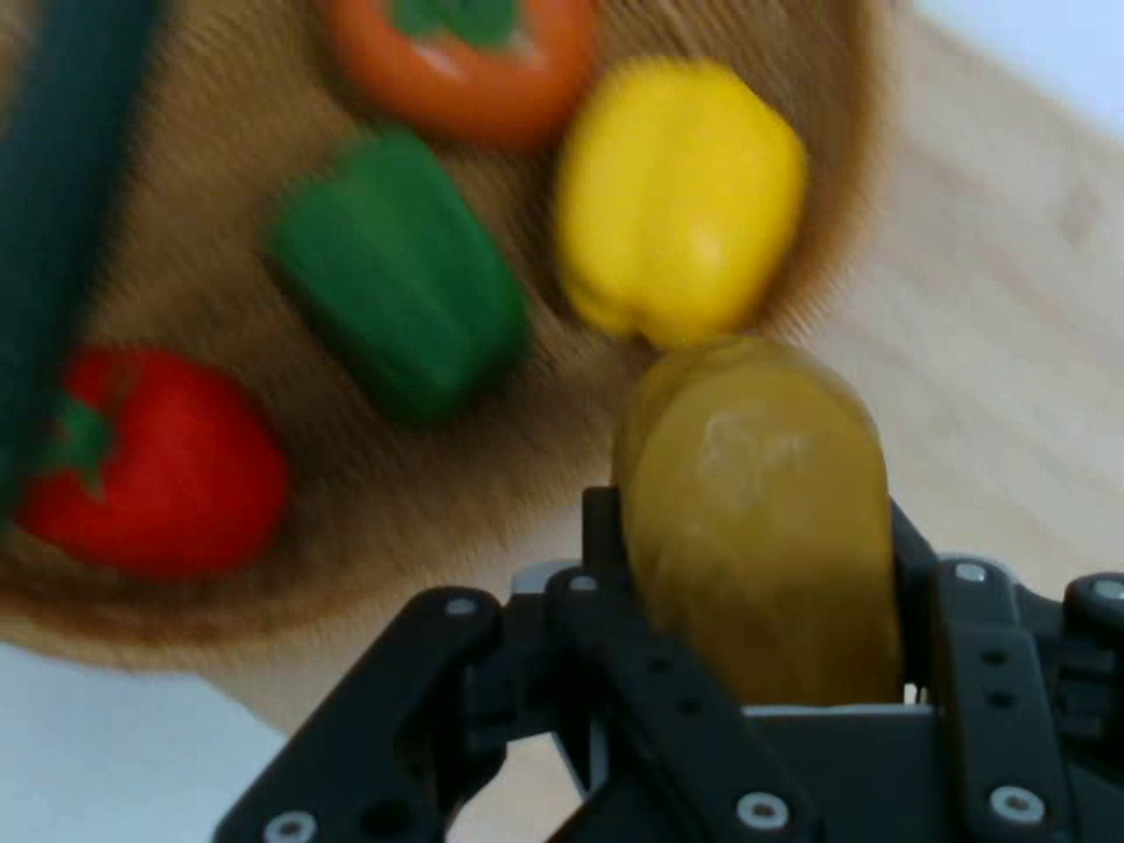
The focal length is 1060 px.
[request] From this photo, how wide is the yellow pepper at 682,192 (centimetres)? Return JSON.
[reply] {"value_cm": 8.0}
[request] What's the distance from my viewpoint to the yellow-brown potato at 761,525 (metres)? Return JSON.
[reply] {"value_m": 0.157}
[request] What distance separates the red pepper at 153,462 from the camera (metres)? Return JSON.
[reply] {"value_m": 0.312}
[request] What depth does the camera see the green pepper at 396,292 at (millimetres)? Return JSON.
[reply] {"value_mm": 330}
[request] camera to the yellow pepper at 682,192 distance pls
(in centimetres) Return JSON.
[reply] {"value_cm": 33.5}
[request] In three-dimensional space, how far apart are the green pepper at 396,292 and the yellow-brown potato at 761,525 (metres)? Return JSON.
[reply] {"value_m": 0.200}
